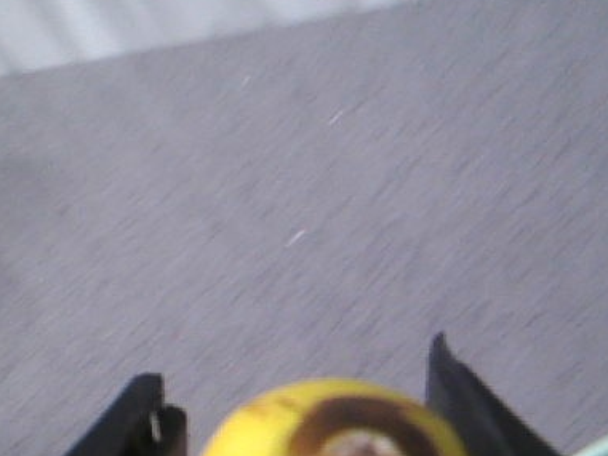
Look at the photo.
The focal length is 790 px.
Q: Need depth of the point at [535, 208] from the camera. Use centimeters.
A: I'd estimate 44.4 cm.
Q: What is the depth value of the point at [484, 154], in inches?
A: It's about 19.5 in away.
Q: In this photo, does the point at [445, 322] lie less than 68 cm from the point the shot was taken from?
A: yes
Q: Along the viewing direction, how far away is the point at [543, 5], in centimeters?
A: Looks like 56.9 cm.
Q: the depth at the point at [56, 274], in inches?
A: Roughly 25.1 in from the viewpoint.
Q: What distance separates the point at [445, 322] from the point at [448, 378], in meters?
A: Estimated: 0.313 m.
